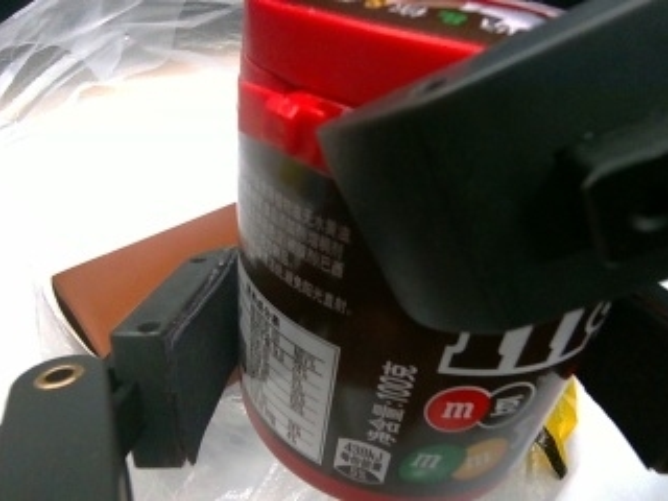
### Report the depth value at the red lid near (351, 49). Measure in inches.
roughly 1.5 in

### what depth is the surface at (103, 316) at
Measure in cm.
roughly 15.2 cm

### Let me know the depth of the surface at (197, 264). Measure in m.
roughly 0.104 m

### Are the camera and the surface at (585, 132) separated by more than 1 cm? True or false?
true

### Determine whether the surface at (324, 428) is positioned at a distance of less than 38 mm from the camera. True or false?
false

